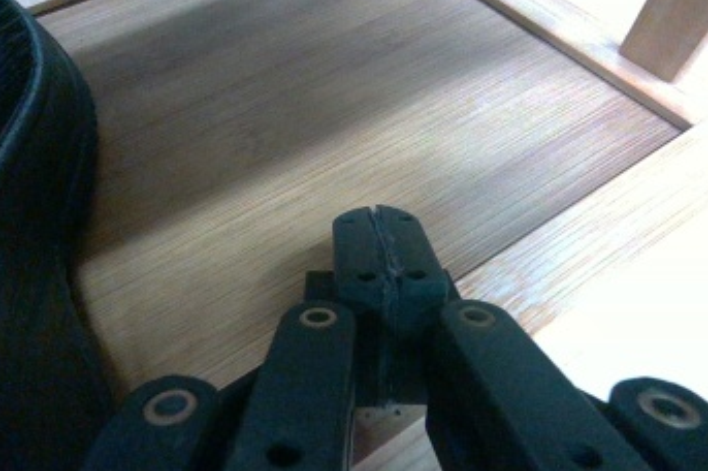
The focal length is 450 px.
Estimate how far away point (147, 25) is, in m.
0.181
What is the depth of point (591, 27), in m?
0.156
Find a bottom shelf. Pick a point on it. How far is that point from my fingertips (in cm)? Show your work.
Where the fingertips would meet: pixel (368, 263), depth ~ 11.4 cm
Bottom shelf: pixel (306, 118), depth ~ 14.8 cm
Forward = object depth - fingertip depth = 14.8 - 11.4 = 3.4 cm
Right of the fingertips ~ -1.8 cm
Down from the fingertips ~ -4.5 cm
Total distance = sqrt(forward**2 + right**2 + down**2) = sqrt(3.4**2 + (-1.8)**2 + (-4.5)**2) = 5.9 cm
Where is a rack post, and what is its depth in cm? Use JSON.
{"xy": [678, 25], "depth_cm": 12.9}
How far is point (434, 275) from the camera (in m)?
0.076
